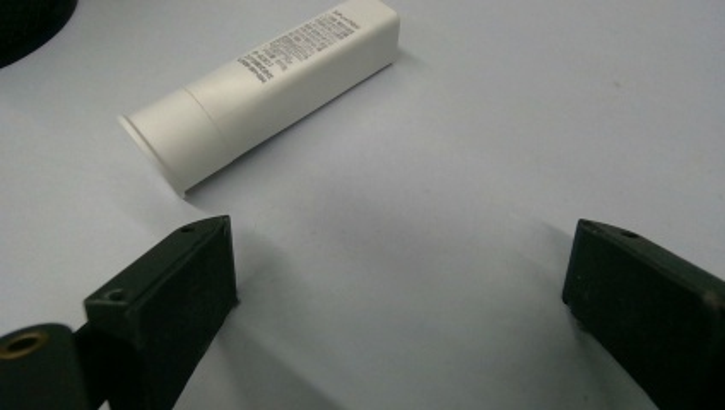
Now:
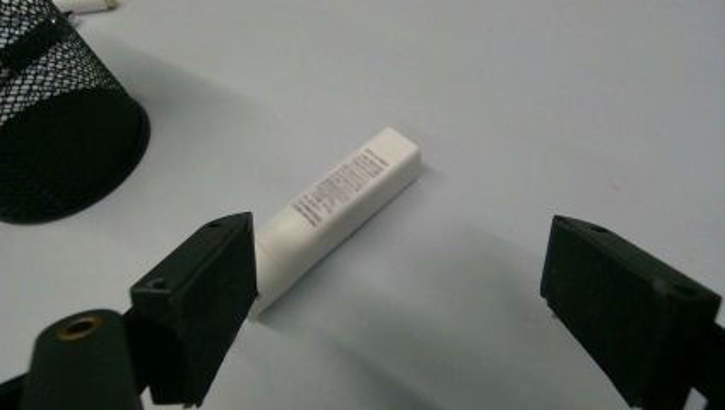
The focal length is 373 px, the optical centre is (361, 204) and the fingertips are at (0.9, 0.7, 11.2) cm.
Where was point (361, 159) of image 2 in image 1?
[327, 20]
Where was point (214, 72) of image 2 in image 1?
out of view
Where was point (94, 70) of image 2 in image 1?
out of view
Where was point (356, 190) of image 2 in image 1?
[318, 50]
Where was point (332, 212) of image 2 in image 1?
[287, 70]
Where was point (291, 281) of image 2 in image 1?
[232, 156]
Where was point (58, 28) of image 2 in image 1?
out of view
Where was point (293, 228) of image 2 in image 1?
[238, 83]
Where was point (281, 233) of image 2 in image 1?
[221, 86]
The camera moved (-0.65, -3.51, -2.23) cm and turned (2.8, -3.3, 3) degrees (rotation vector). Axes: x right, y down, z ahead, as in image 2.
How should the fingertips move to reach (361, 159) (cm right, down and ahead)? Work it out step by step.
In image 1: (327, 20)
Lens distortion: small
With the camera's turn undone = (327, 20) rotated by (-2.8, 3.3, -3) degrees = (340, 44)
Shift in y = 44 - 159 = -115 px
Pixels from centre = 44 - 204 = -160 px
Depth = (focal length × move down - pixels from centre × move ahead) / shift = (373 × (-3.51) - (-160) × (-2.23)) / (-115) = (-1309.23 - 356.8) / (-115) = -1666.03 / (-115) = 14.5 cm
Right of the camera = (x - centre x) × depth / focal length = (361 - 361) × 14.5 / 373 = 0.0 cm
Down from the camera = (y - centre y) × depth / focal length = (159 - 204) × 14.5 / 373 = -1.7 cm
From the fingertips = (right, down, depth) - fingertips = (0.0, -1.7, 14.5) - (0.9, 0.7, 11.2) = (-0.9, -2.4, 3.3) cm
Between the fingers? no
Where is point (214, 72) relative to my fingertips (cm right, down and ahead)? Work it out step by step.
In image 1: out of view, so can't triangulate
Depth by eye ≈ 20.7 cm
Right of the camera = (x - centre x) × depth / focal length = (214 - 361) × 20.7 / 373 = -8.2 cm
Down from the camera = (y - centre y) × depth / focal length = (72 - 204) × 20.7 / 373 = -7.3 cm
From the fingertips = (right, down, depth) - fingertips = (-8.2, -7.3, 20.7) - (0.9, 0.7, 11.2) = (-9.1, -8.0, 9.5) cm
Between the fingers? no
